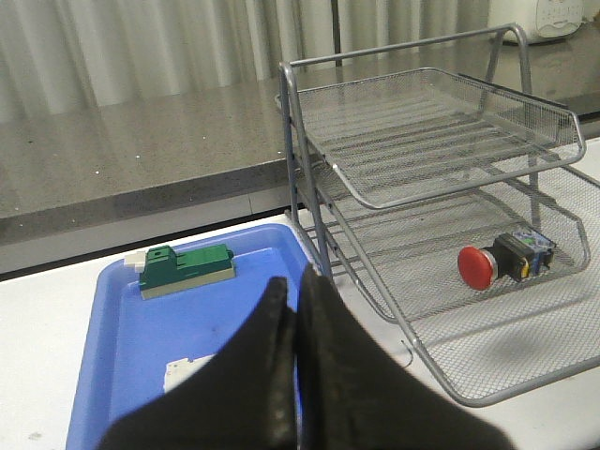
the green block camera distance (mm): 588
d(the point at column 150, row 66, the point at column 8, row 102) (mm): 361
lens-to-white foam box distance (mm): not in frame
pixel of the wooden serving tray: wooden serving tray not visible
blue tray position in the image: column 123, row 356
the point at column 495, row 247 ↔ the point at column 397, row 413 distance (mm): 371
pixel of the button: column 505, row 260
